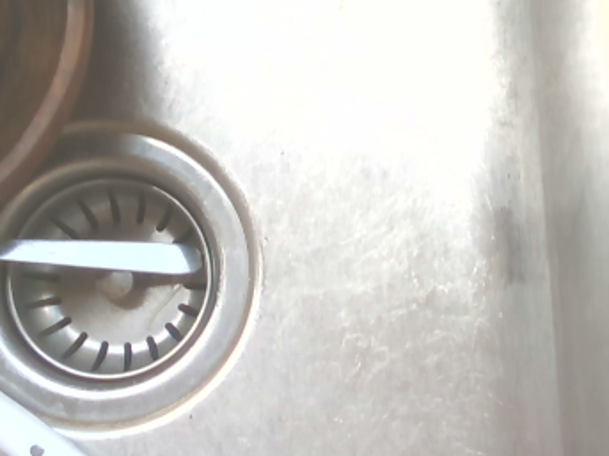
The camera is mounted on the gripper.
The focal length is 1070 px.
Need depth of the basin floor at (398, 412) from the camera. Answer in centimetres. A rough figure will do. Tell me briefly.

42 cm from the camera.

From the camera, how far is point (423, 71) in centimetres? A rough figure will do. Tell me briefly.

Depth: 42 cm.

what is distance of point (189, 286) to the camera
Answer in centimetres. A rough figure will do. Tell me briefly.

Point (189, 286) sits about 43 cm away.

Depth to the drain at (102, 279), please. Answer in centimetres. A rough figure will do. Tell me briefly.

Depth: 43 cm.

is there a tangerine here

no

